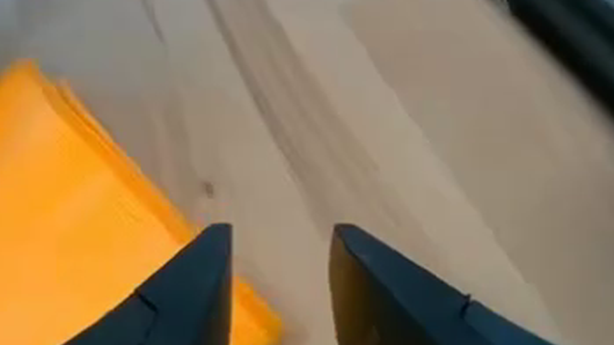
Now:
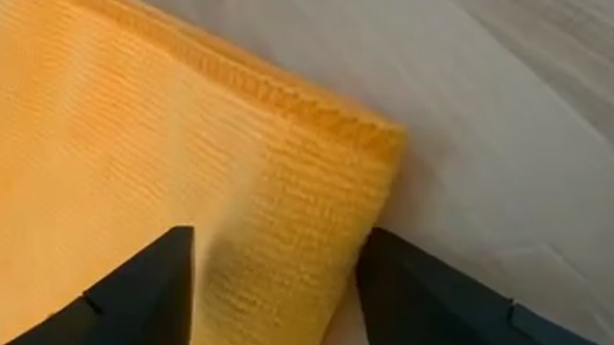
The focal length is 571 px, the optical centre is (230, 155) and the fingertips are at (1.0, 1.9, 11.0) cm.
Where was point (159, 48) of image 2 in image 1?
[149, 213]
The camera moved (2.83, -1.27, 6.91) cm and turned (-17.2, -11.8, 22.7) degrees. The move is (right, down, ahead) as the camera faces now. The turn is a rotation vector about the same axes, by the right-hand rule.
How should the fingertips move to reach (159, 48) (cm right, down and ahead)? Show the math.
In image 1: (149, 213)
Lens distortion: small
Corrected for the turn = (149, 213) rotated by (17.2, 11.8, -22.7) degrees = (259, 48)
Disparity in x = 259 − 159 = 100 px
Pixels from centre = 259 − 230 = 29 px
Depth = (focal length × move right − pixels from centre × move ahead) ÷ disparity = (571 × 2.83 − 29 × 6.91) ÷ 100 = (1615.93 − 200.39) ÷ 100 = 1415.54 ÷ 100 = 14.2 cm
Right of the camera = (x − centre x) × depth ÷ focal length = (159 − 230) × 14.2 ÷ 571 = -1.8 cm
Down from the camera = (y − centre y) × depth ÷ focal length = (48 − 155) × 14.2 ÷ 571 = -2.7 cm
Offset = (right, down, depth) − fingertips = (-1.8, -2.7, 14.2) − (1.0, 1.9, 11.0) = (-2.8, -4.6, 3.2) cm
Between the fingers? no
